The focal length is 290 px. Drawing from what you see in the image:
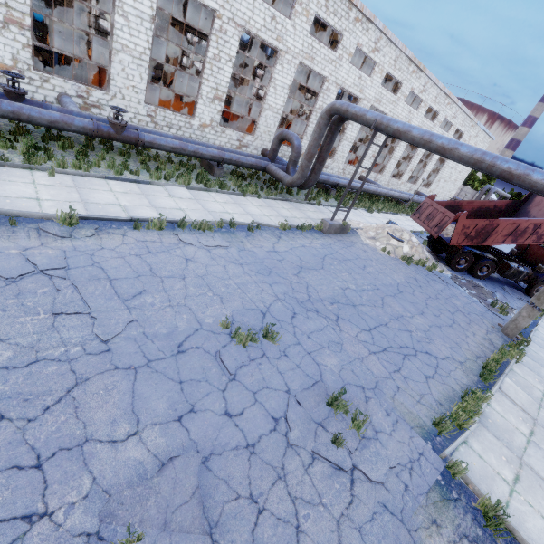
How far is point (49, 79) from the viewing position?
41.6 feet

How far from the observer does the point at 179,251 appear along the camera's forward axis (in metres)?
8.11

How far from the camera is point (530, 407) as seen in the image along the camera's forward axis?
778 cm

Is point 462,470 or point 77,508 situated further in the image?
point 462,470

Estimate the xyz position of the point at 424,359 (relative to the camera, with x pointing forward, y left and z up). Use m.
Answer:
(7.95, -4.21, -2.42)

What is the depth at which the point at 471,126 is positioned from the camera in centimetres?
3714

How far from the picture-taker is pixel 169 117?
1632cm

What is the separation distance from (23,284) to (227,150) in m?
12.8

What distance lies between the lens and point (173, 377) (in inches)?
191

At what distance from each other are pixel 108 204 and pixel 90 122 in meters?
4.45

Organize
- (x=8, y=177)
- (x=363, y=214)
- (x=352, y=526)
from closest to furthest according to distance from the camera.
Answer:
1. (x=352, y=526)
2. (x=8, y=177)
3. (x=363, y=214)

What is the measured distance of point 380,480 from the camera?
4.54 metres

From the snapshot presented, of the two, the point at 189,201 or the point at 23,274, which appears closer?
the point at 23,274

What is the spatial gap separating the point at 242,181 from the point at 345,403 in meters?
12.7

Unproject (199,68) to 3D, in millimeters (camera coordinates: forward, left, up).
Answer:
(49210, 12275, 34553)

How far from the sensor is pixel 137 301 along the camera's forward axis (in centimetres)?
597

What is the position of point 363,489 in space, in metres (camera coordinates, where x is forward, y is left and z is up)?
(4.42, -1.40, -3.32)

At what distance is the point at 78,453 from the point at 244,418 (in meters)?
2.24

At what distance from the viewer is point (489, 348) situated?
996cm

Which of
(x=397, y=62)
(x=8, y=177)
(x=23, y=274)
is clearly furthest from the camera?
(x=397, y=62)

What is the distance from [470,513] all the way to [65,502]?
5.86 m

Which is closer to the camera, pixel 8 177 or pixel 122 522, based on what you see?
pixel 122 522

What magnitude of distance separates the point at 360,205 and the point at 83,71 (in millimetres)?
18778
